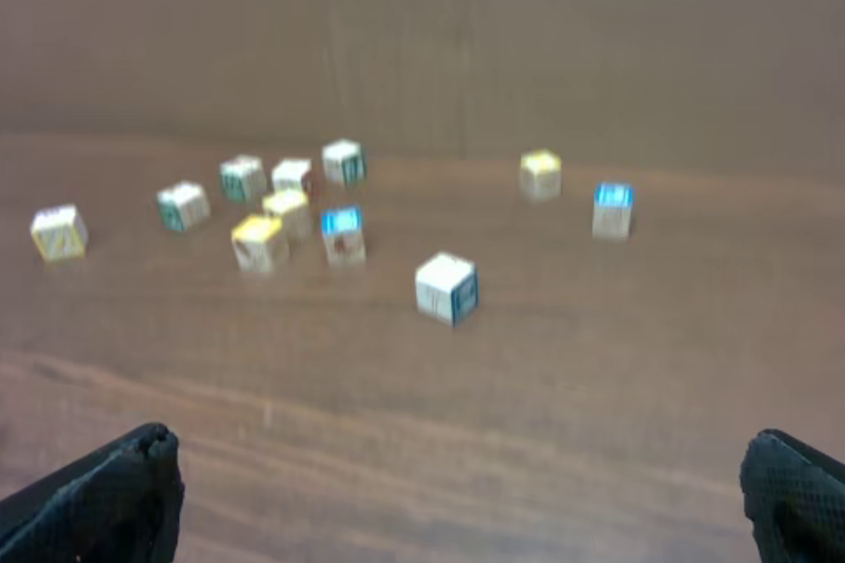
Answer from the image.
For someone opposite the camera, to bring the blue-faced cube at (446, 279) closer to the green-faced cube at (241, 171), should I say move it to your left or right? Right.
If x runs from the photo's left edge rightward, is the blue-faced cube at (446, 279)'s x minus the blue-lettered cube at (612, 192)'s x negative? Yes.
Which way should the camera pan to push the green-faced cube at (241, 171) out of the frame as quickly as possible: left or right? Right.
